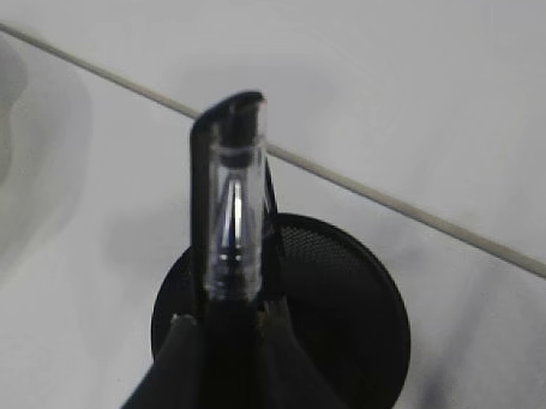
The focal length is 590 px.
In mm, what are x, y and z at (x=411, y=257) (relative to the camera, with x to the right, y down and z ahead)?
(70, 27, 307)

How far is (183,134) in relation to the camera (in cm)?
34.3

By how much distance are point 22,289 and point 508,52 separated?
1.017 ft

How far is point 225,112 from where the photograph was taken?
9.4 centimetres

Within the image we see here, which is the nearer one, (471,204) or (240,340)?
(240,340)

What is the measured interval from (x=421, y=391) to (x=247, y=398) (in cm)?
18.9

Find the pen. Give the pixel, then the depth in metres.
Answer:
(232, 204), 0.100 metres

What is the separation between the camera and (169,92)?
0.357 m

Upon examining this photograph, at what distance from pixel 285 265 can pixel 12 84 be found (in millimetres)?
227

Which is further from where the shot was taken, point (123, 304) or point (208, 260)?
point (123, 304)

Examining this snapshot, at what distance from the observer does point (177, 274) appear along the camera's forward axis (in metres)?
0.199

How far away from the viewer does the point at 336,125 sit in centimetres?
34.5

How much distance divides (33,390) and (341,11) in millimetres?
287

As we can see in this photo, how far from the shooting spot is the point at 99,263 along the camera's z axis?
0.308m

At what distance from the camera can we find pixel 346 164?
0.333m

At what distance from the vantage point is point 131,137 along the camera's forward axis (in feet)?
1.125

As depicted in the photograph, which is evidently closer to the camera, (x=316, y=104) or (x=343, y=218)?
(x=343, y=218)

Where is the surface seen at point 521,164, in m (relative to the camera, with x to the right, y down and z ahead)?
(0.133, -0.021, 0.331)
